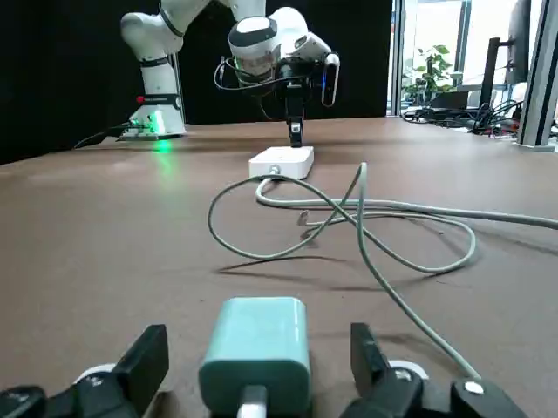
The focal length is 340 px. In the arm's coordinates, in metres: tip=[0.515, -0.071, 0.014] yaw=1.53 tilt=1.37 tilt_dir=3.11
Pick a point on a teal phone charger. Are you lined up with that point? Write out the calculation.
Teal phone charger: at (256, 350)
Where the gripper would land if lowered straight down: (261, 328)
Error right in the image ≈ 0.000 m
Error up in the image ≈ -0.024 m
Image right, in the arm's axes = (cos(yaw), sin(yaw)) = (cos(1.53), sin(1.53)) = (0.041, 0.999)
Image up, in the arm's axes = (-sin(yaw), cos(yaw)) = (-0.999, 0.041)
Move = error right × image right + error up × image up = 0.000 × (0.041, 0.999) + (-0.024) × (-0.999, 0.041) = (0.024, -0.001) m
Goal = tip + move = (0.515, -0.071) + (0.024, -0.001) = (0.539, -0.072) m
Length of the move = √(0.024² + (-0.001)²) = 0.024 m
Lined up (within 0.02 m)? 0.024 ≥ 0.02, so no
